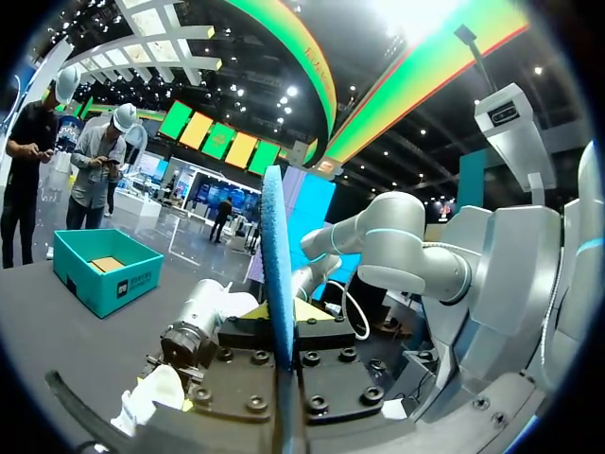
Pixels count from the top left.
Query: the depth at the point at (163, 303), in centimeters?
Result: 57.1 cm
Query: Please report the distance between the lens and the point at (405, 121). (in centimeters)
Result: 395.7 cm
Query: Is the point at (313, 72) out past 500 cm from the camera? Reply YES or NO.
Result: NO
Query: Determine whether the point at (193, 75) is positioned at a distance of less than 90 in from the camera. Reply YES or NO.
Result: NO
